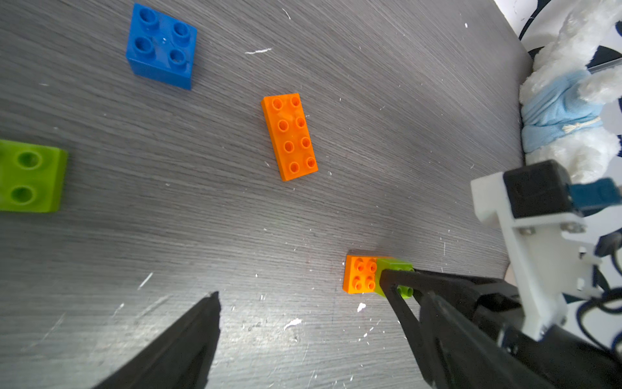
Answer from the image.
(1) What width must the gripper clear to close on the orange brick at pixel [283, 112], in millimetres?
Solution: 32 millimetres.
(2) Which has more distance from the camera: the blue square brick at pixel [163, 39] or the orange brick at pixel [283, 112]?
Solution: The orange brick.
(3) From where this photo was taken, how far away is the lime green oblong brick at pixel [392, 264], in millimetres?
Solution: 200 millimetres.
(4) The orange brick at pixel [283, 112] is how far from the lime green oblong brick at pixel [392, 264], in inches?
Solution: 6.2 inches.
